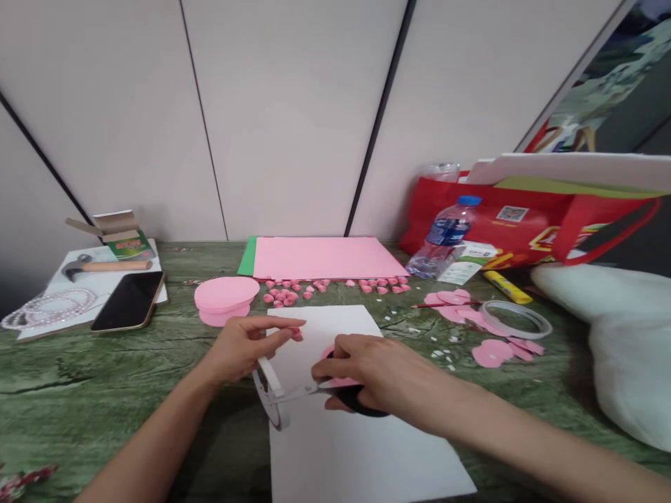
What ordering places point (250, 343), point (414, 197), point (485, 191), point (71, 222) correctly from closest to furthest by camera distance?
point (250, 343) < point (71, 222) < point (485, 191) < point (414, 197)

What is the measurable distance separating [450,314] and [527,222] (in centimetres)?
26.5

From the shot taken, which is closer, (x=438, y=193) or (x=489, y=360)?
(x=489, y=360)

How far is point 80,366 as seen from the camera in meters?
0.23

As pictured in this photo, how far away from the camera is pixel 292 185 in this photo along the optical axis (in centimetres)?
53.0

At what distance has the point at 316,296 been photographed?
0.44 meters

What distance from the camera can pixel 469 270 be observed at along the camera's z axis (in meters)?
0.52

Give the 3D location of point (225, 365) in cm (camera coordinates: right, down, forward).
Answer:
(-10.5, 14.6, 19.2)

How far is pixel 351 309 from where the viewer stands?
420mm

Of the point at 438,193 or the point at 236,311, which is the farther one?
the point at 438,193

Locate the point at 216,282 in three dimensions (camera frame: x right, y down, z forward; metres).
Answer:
(-0.225, 0.079, 0.384)

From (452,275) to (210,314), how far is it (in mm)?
492

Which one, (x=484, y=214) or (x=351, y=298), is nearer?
(x=351, y=298)

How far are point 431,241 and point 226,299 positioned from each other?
0.41m

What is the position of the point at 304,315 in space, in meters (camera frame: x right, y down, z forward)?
(-0.056, 0.150, 0.386)

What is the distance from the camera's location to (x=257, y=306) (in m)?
0.39

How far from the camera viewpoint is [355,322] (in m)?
0.39

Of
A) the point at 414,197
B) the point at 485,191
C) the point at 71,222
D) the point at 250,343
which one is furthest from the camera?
the point at 414,197

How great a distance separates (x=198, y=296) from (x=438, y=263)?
1.658 feet

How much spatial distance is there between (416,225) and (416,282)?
19.6cm

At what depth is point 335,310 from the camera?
410 millimetres

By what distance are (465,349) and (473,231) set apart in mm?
306

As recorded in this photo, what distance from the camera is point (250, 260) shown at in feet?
1.62
